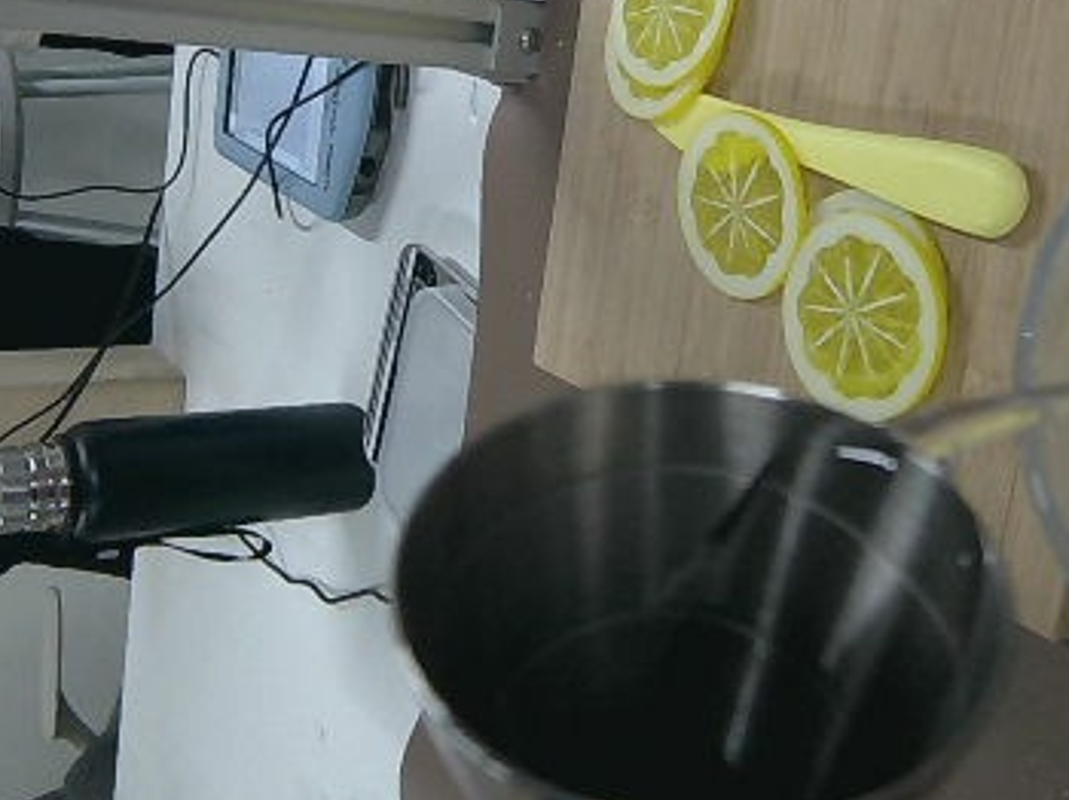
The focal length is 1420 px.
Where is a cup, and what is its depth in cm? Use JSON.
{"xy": [700, 618], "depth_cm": 18.3}
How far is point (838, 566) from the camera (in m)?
0.173
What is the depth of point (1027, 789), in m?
0.377
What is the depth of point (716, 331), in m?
0.454
